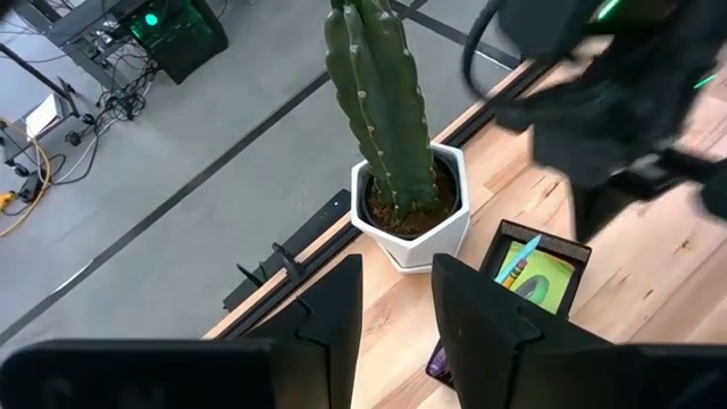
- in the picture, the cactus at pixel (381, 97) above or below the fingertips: above
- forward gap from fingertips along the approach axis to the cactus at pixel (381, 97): 19 centimetres
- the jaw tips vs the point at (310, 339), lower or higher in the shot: higher
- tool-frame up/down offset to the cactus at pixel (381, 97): 4 centimetres up
